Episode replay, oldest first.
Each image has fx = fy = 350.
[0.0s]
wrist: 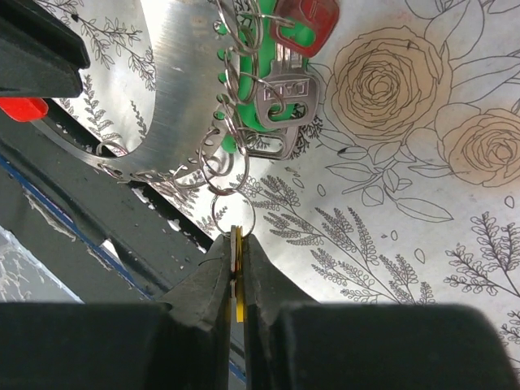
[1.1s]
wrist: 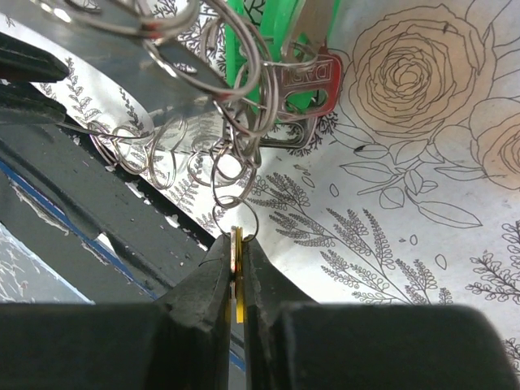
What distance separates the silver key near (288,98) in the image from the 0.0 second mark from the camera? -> around 12.8 cm
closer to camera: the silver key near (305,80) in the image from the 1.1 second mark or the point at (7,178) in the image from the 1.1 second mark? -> the silver key near (305,80) in the image from the 1.1 second mark
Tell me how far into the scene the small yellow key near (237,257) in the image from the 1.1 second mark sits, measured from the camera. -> around 11.6 cm
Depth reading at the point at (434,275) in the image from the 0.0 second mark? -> around 14.7 cm
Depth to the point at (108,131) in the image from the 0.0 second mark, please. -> around 18.1 cm
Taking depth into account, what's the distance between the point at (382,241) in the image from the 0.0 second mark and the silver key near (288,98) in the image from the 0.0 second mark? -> around 7.1 cm
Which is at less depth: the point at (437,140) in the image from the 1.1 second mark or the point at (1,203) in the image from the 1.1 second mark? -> the point at (437,140) in the image from the 1.1 second mark
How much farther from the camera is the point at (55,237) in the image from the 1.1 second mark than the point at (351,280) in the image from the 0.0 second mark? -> 5.7 cm
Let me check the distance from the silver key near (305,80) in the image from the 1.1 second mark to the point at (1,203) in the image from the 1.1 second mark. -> around 22.4 cm
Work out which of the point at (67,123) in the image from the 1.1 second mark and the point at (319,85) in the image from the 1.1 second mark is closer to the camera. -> the point at (319,85) in the image from the 1.1 second mark
